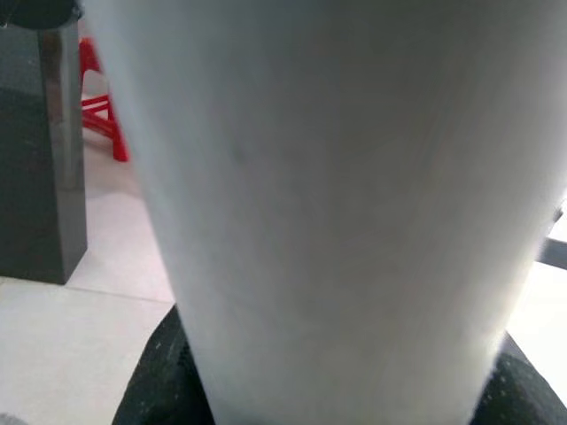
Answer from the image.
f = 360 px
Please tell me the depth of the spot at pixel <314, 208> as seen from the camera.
Somewhere near 0.044 m.
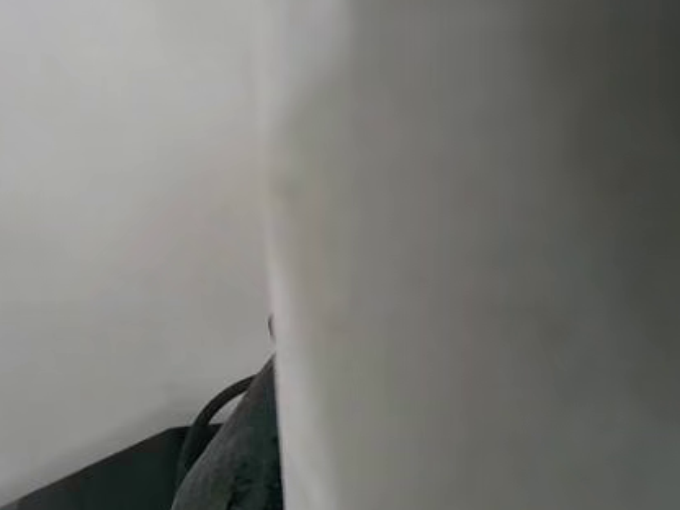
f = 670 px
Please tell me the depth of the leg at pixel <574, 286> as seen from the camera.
Somewhere near 0.063 m.
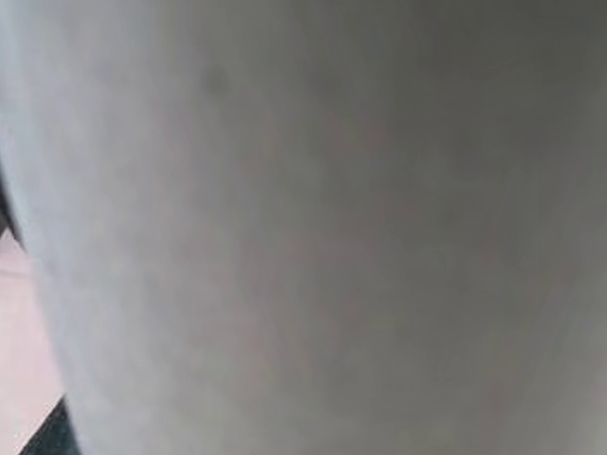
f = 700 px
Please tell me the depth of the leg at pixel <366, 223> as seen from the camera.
Somewhere near 0.041 m.
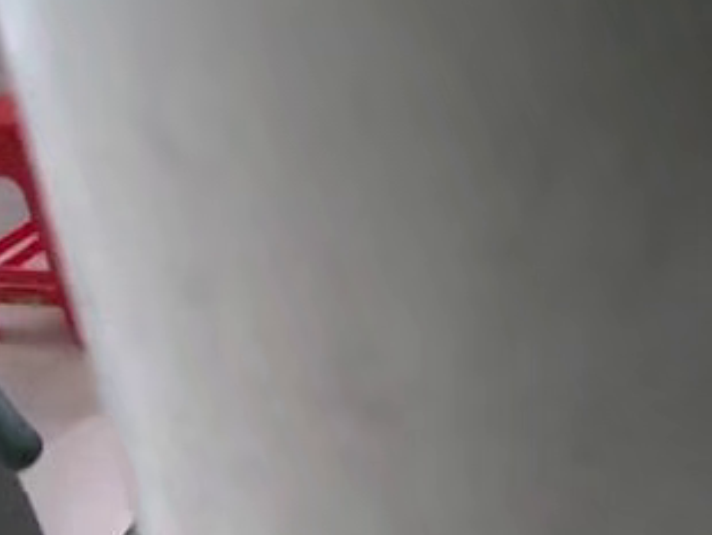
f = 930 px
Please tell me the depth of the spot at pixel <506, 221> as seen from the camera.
Somewhere near 0.040 m.
